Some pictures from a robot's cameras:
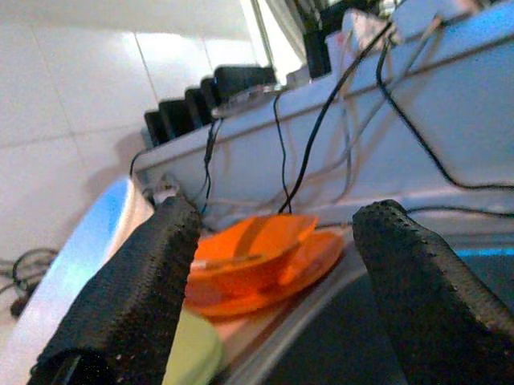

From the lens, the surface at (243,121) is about 587 millimeters away.
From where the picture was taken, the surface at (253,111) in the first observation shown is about 564 millimeters away.
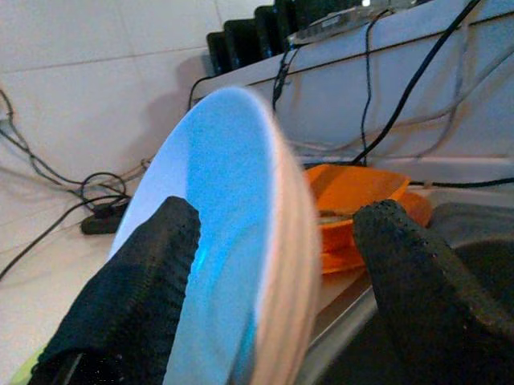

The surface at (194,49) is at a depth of 844 millimeters.
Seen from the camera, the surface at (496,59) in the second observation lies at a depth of 343 millimeters.
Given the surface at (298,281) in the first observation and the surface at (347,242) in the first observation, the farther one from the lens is the surface at (347,242) in the first observation.
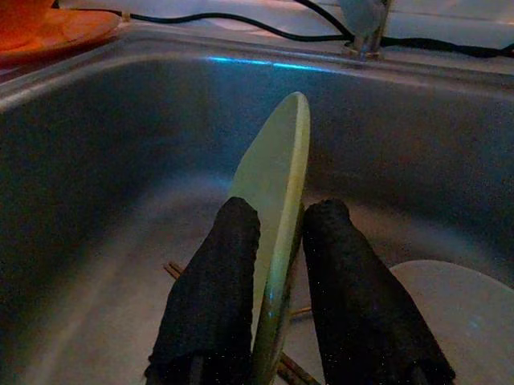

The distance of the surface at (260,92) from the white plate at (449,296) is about 276 millimeters.
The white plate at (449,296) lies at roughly 305 millimeters from the camera.
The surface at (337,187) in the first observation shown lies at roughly 523 millimeters from the camera.
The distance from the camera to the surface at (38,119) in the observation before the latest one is 658 millimeters.
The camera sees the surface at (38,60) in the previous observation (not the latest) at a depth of 650 millimeters.
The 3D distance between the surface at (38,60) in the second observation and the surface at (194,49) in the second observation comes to 356 millimeters.
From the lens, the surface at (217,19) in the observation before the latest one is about 871 millimeters away.
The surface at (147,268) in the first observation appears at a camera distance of 66 millimeters.
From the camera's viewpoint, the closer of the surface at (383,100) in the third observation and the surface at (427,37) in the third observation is the surface at (383,100) in the third observation.
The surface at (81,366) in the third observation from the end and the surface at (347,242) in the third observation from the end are 424 millimeters apart.
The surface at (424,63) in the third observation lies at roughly 320 millimeters from the camera.
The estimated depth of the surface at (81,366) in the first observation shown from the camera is 53 millimeters.
